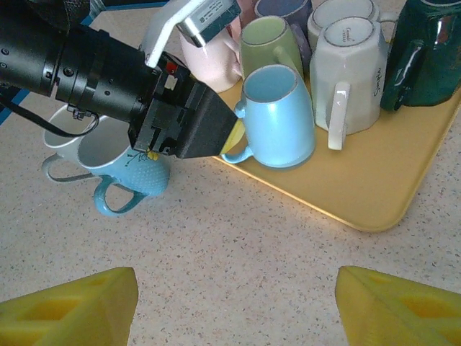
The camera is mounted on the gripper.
Query: To shift a zoomed-in viewing window from the green mug seen at 270,40 over to the white mug seen at 346,72, would the window move left or right?
Result: right
Query: If this photo were turned upside down, would the green mug seen at 270,40 show up to the right or left of the white mug seen at 346,72?
Result: right
